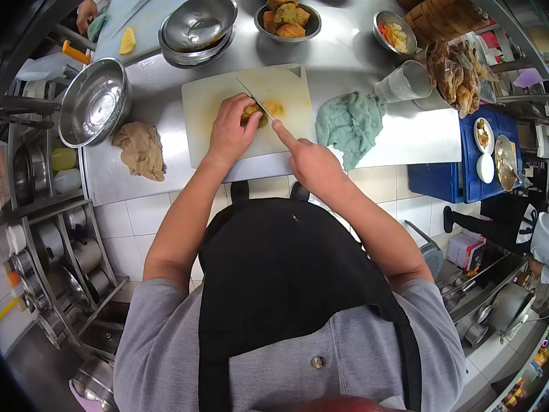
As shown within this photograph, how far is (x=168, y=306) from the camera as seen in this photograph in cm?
20.5

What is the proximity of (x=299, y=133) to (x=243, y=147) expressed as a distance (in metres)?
0.13

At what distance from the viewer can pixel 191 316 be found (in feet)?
0.58

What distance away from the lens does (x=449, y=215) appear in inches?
55.67

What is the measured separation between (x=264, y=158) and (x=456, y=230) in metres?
2.19

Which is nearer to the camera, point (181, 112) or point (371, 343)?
point (371, 343)

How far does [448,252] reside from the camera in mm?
1560

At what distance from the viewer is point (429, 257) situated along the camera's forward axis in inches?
41.63

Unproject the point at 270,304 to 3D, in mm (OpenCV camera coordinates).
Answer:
(-5, 98, 194)

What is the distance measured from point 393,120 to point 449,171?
74.2 centimetres

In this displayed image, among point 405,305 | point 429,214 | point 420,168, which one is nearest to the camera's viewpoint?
point 405,305

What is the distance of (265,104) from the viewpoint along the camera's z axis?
0.43 metres

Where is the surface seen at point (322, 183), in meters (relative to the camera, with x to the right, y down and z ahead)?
(0.079, -0.037, 0.340)

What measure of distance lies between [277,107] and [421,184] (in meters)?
1.28

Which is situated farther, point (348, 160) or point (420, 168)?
point (420, 168)

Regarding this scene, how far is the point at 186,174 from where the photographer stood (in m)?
0.46

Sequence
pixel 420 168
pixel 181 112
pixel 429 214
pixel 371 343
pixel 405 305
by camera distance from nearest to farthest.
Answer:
pixel 371 343 < pixel 405 305 < pixel 181 112 < pixel 420 168 < pixel 429 214

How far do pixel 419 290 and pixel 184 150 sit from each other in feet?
1.77

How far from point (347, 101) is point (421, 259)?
370 mm

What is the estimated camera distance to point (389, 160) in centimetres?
55.8

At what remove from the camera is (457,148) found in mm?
478

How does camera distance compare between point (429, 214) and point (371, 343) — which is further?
point (429, 214)

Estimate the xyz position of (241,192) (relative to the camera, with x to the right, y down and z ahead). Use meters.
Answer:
(-0.195, -0.077, 1.255)
